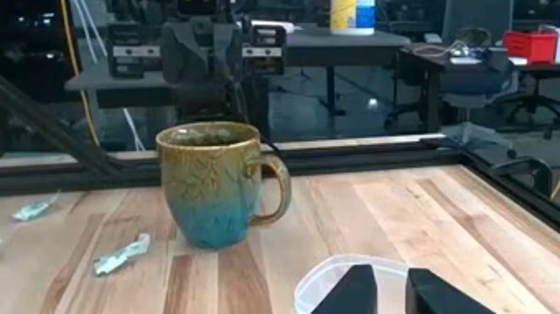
How far is the mug from where the fingertips are? Report lengths in inches. Don't use digits. sixteen inches
